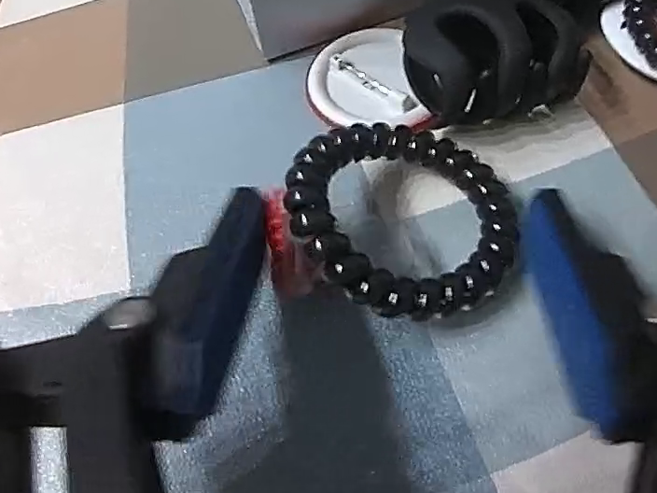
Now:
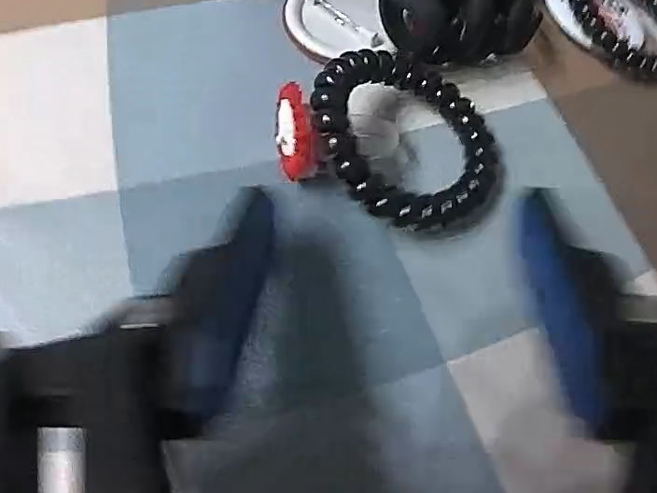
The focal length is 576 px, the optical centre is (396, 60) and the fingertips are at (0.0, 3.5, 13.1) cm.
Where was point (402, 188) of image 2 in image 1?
[413, 278]
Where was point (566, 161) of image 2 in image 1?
[635, 215]
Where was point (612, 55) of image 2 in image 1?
out of view
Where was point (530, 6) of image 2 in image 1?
[578, 43]
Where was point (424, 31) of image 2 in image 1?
[451, 88]
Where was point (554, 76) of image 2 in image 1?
[617, 119]
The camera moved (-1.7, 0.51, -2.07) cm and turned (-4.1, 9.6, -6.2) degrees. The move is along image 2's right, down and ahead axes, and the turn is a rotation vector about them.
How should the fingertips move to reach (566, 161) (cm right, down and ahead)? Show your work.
Match in image 1: (635, 215)
Lens distortion: too large to triangulate
Depth by eye ≈ 15.9 cm
Right of the camera ≈ 4.9 cm
Down from the camera ≈ 2.9 cm
From the fingertips = (right, down, depth) − fingertips = (4.9, 2.9, 15.9) − (0.0, 3.5, 13.1) = (4.9, -0.6, 2.8) cm
Would closing now pinch that exact spot? no
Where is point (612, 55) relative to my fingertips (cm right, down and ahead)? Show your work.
Match in image 1: out of view, so can't triangulate
Depth by eye ≈ 18.1 cm
Right of the camera ≈ 7.1 cm
Down from the camera ≈ -0.2 cm
From the fingertips = (right, down, depth) − fingertips = (7.1, -0.2, 18.1) − (0.0, 3.5, 13.1) = (7.1, -3.7, 5.0) cm
Would closing now pinch that exact spot? no
